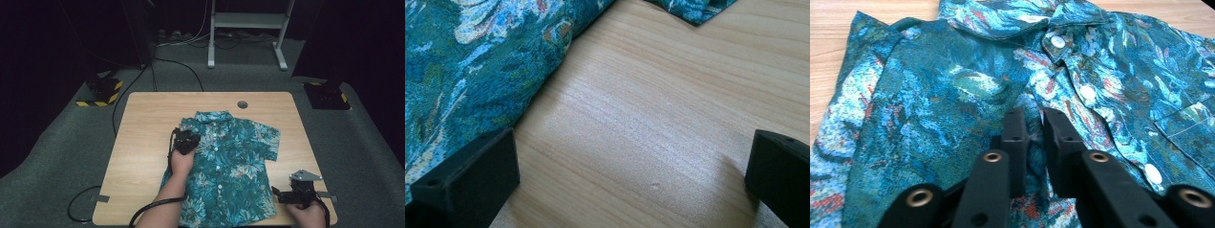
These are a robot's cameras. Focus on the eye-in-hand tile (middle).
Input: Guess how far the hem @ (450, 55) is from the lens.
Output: 5 in
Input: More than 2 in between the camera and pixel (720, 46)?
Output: yes
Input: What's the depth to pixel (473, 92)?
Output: 4 in
